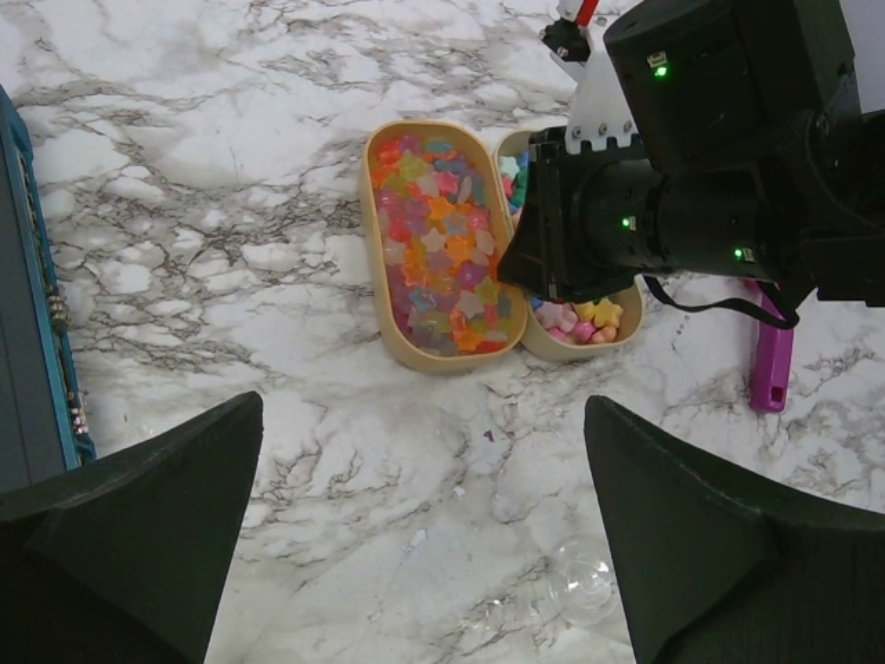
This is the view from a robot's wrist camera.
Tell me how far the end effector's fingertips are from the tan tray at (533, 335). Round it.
~26 cm.

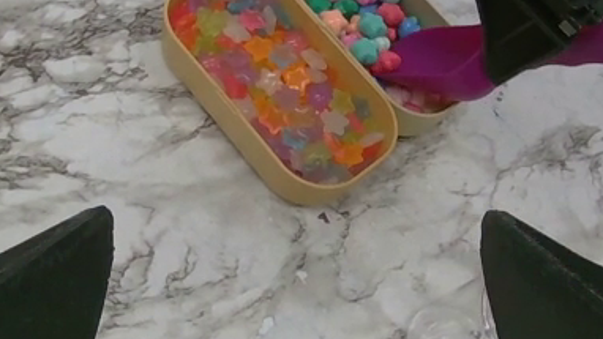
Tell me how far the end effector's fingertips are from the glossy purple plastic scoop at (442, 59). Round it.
~33 cm.

